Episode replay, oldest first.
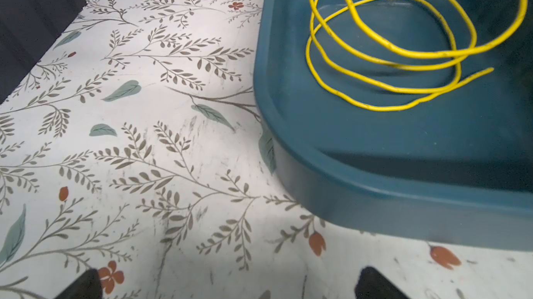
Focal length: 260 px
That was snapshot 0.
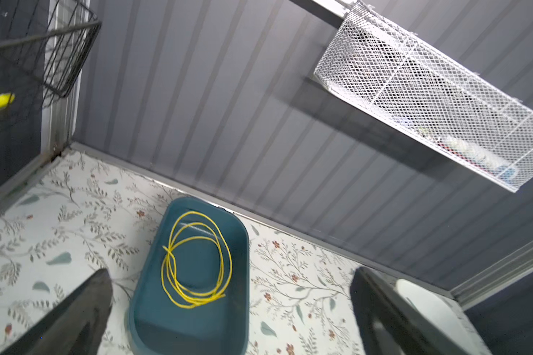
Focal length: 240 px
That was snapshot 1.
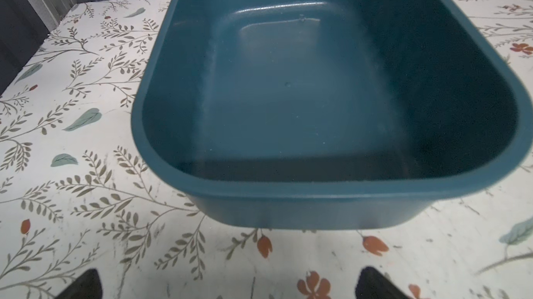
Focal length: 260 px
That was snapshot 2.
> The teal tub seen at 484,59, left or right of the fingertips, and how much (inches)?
4.4 right
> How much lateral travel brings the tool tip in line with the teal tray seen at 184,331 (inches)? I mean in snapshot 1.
2.6 left
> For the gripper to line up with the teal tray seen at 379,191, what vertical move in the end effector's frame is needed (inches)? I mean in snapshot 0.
1.6 up
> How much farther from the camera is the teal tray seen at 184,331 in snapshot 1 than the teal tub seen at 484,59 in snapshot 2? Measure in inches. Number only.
9.6
